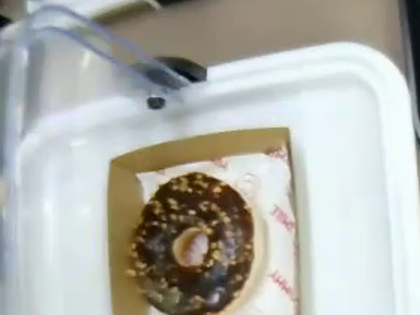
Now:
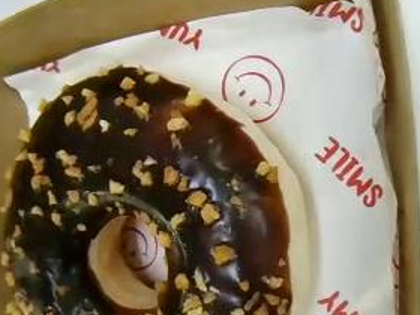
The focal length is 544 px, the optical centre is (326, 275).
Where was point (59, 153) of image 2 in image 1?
[169, 200]
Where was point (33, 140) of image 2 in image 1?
[156, 196]
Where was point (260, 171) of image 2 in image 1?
[244, 208]
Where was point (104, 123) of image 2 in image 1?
[189, 189]
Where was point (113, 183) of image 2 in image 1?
[191, 211]
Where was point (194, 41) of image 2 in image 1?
[224, 166]
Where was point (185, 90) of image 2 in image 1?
[220, 181]
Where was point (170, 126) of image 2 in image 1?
[215, 191]
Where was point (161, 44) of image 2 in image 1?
[211, 166]
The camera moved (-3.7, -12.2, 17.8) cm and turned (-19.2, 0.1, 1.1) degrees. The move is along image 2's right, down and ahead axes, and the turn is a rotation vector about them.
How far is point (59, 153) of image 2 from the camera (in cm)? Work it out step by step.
Match in image 1: (169, 200)
Lens distortion: too large to triangulate
Depth by eye ≈ 11.9 cm
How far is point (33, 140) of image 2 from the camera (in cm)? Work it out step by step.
Match in image 1: (156, 196)
Lens distortion: too large to triangulate
Depth by eye ≈ 12.4 cm
